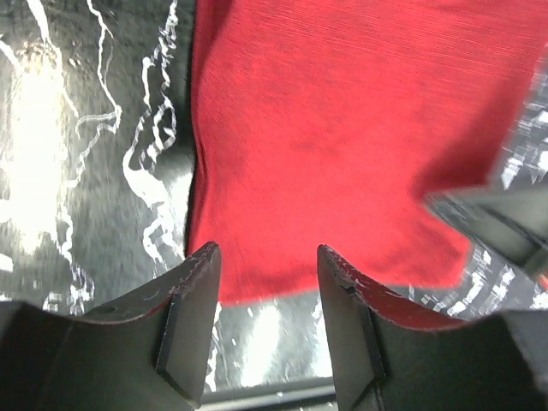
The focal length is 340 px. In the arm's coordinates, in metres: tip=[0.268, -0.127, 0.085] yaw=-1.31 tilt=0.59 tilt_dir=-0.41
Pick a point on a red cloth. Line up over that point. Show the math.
Red cloth: pixel (339, 110)
Going straight down, the gripper lands at: (226, 193)
Gap right in the image ~ 0.078 m
Gap up in the image ~ 0.048 m
Image right, in the arm's axes = (cos(yaw), sin(yaw)) = (cos(-1.31), sin(-1.31)) = (0.258, -0.966)
Image up, in the arm's axes = (-sin(yaw), cos(yaw)) = (0.966, 0.258)
Move = gap right * image right + gap up * image up = 0.078 * (0.258, -0.966) + 0.048 * (0.966, 0.258) = (0.066, -0.063) m
New position = tip + move = (0.268, -0.127) + (0.066, -0.063) = (0.334, -0.190) m
Length of the move = sqrt(0.066**2 + (-0.063)**2) = 0.091 m
Lined up before the move (within 0.02 m)? 0.091 >= 0.02, so no
